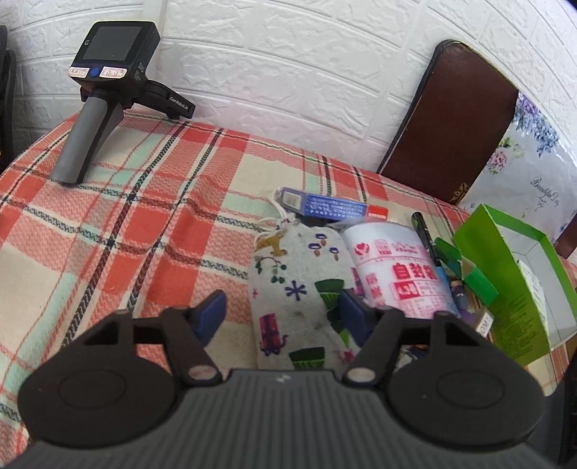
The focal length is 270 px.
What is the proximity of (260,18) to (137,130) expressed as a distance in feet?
0.680

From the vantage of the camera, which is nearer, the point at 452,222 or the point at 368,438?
the point at 368,438

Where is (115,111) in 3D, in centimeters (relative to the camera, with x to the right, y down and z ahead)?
(-18.4, -13.5, 23.6)

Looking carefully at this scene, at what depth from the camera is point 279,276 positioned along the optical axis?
155mm

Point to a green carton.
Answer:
[511,288]

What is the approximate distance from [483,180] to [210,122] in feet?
1.505

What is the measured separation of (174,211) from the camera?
0.205 metres

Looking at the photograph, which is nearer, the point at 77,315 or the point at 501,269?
the point at 77,315

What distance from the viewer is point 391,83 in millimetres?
305

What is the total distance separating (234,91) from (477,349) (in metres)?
0.372

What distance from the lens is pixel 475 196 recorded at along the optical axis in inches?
15.58

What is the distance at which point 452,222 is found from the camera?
35.5 centimetres

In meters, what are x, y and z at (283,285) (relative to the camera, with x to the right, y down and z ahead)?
(0.001, 0.030, 0.152)

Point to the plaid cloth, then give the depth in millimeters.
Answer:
(108, 235), 182 millimeters

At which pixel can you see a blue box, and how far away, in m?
(332, 209), 0.215 m

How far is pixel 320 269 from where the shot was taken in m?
0.155

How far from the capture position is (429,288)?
178mm

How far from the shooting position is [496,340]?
0.697ft

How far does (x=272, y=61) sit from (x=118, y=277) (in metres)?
0.303

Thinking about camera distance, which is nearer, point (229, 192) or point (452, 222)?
point (229, 192)
